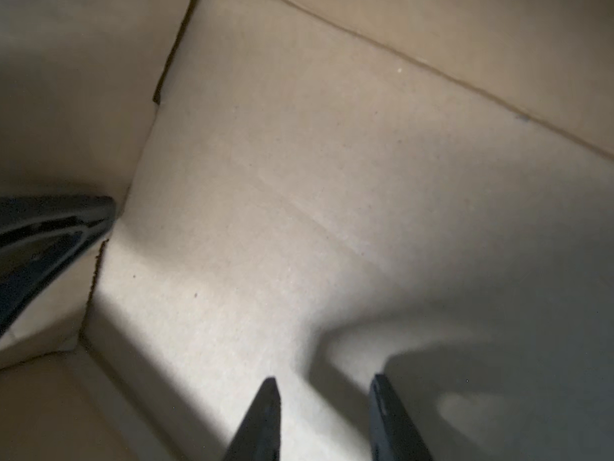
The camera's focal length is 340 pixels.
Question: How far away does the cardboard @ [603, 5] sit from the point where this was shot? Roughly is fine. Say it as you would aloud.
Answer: Five centimetres

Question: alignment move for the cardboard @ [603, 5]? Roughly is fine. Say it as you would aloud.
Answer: Right by four centimetres, up by nine centimetres

